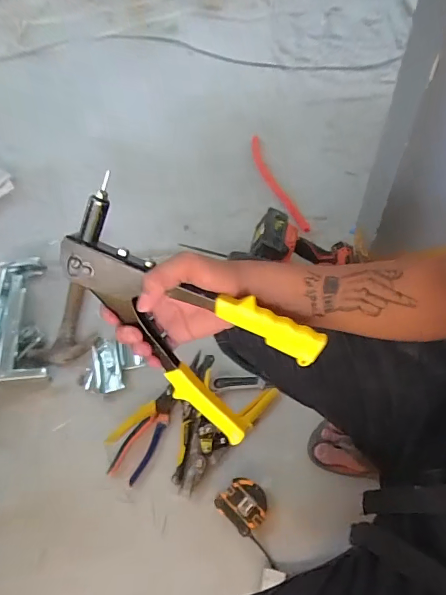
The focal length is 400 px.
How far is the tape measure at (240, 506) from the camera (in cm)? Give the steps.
Edge pixels: (227, 487), (262, 522)
Real size ≈ 8.3 cm
Size in pixels = √((262 - 227)² + (522 - 487)²) = 49 px
Depth = focal length · real size / size in pixels = 400 · 8.3 / 49 = 67.8 cm
